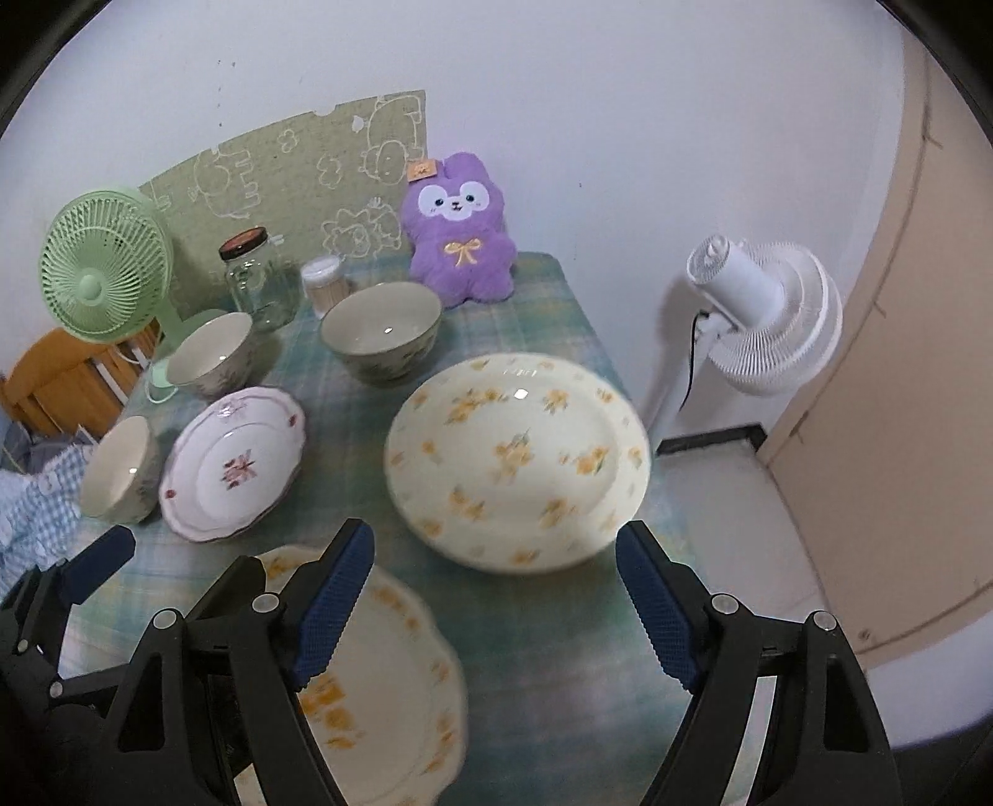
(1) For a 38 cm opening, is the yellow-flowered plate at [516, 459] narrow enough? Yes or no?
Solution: yes
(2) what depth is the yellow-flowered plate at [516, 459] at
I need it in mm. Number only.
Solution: 320
